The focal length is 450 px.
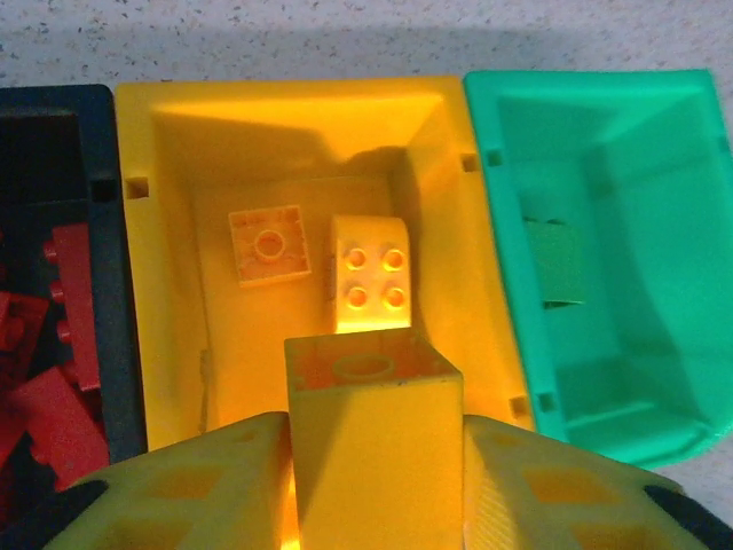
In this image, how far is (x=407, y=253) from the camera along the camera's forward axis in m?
0.19

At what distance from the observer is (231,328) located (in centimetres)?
20.6

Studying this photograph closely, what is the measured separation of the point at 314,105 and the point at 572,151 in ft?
0.54

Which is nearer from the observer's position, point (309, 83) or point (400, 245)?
point (309, 83)

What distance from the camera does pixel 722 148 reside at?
0.19 metres

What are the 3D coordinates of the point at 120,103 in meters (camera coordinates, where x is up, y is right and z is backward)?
(0.053, -0.076, -0.137)

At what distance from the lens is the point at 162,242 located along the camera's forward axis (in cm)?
13.6

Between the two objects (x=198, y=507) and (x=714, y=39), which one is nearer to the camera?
(x=198, y=507)

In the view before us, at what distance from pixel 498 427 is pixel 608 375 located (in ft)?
0.67

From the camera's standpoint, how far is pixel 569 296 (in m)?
0.21

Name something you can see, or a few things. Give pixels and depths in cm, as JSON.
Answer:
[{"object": "green bin", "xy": [641, 173], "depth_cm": 22.5}, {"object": "yellow bin", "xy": [173, 139], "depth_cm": 15.6}, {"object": "yellow brick", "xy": [369, 378], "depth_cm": 8.2}, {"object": "black bin", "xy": [101, 126], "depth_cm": 13.6}, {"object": "four-stud block", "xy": [369, 275], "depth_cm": 18.5}]

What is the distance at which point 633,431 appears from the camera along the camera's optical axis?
0.21m

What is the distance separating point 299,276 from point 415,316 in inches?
2.32

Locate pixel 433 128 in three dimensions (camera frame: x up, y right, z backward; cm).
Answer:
(5.7, 2.6, -17.4)

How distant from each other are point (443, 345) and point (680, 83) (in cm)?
15.2

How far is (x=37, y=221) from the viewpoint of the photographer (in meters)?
0.20

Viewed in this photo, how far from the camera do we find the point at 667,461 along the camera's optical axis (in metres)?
0.21

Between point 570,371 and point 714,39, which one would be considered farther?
point 714,39
